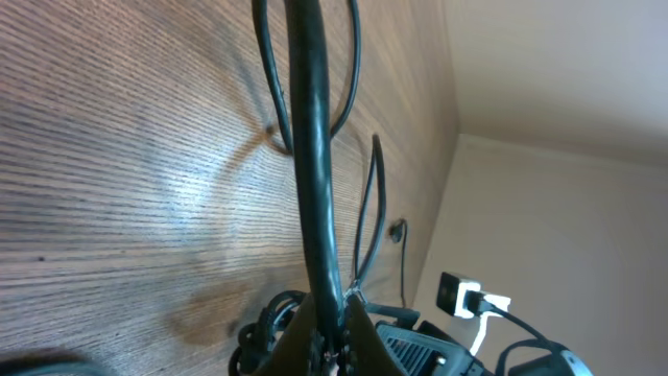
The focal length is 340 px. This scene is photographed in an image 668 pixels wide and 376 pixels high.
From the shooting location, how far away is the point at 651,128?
724 millimetres

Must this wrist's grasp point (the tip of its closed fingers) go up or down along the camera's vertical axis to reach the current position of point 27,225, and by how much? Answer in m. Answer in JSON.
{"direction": "up", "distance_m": 0.022}

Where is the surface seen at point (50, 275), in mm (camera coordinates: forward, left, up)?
(114, 97, -29)

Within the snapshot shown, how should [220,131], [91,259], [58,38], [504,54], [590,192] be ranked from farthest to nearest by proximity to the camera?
[590,192] → [504,54] → [220,131] → [91,259] → [58,38]

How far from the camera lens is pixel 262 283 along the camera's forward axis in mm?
237

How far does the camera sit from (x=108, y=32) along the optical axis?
0.112m

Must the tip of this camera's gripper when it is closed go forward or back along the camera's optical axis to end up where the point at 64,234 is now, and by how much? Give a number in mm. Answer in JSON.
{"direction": "forward", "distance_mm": 19}

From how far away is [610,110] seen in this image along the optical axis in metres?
0.694

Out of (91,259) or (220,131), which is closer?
(91,259)

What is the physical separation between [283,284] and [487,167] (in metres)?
0.930

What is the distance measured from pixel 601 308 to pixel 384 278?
0.687 m

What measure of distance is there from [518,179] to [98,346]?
3.532 feet

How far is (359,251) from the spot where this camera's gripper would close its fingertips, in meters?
0.319

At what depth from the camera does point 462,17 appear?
0.539 m

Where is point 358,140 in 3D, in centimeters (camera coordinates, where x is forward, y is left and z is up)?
(33.1, -2.3, 4.8)

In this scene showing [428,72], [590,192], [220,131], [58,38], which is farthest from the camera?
[590,192]

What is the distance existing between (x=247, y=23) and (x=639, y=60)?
658 mm

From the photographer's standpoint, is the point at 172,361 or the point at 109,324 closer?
the point at 109,324

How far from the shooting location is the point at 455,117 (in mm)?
902

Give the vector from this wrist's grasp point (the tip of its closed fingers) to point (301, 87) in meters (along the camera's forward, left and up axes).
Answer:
(-0.040, 0.004, 0.050)

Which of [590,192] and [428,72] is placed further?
[590,192]

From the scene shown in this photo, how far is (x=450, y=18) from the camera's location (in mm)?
550

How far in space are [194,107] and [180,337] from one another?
0.119 metres

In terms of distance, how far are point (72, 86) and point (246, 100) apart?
8.3 cm

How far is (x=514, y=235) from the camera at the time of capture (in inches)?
38.25

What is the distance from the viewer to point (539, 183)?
0.975 metres

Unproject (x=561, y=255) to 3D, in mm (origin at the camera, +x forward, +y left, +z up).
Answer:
(922, -622, -182)
